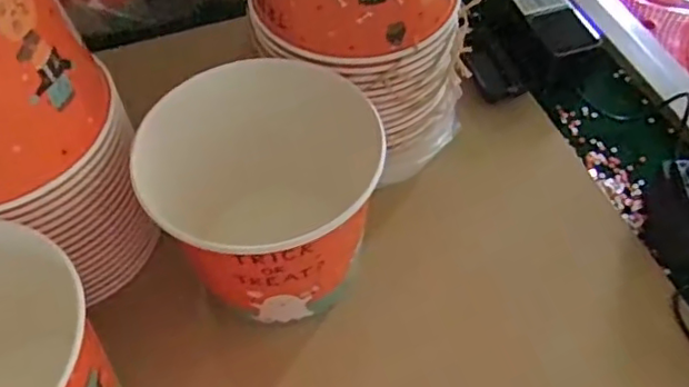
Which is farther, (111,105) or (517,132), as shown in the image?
(517,132)

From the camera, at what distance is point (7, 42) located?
0.352m

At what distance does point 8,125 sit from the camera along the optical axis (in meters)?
0.374

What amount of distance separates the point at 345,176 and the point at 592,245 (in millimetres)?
210

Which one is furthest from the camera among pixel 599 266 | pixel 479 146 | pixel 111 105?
pixel 479 146

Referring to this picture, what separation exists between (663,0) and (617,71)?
18.91 inches

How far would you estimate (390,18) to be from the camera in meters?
0.450

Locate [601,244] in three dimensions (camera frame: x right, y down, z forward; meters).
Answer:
(0.208, 0.041, 0.526)

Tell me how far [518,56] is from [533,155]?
0.117 metres

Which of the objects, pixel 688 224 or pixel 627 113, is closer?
pixel 688 224

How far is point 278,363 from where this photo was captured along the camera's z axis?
1.632 feet

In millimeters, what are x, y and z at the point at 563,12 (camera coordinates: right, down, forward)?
(223, -183, 661)

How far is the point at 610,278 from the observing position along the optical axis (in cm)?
51.4

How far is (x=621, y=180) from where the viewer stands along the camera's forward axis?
583mm

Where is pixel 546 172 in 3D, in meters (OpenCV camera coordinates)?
(0.180, -0.018, 0.582)

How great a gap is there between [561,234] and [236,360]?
0.924 feet

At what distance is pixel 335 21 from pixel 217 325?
242mm

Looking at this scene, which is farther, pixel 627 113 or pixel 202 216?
pixel 627 113

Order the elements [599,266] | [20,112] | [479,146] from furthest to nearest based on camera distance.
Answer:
[479,146] > [599,266] > [20,112]

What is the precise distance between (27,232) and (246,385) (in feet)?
0.634

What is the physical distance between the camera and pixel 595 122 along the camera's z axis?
2.045 feet

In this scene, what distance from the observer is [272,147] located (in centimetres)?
50.1

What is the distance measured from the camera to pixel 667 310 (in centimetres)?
49.6
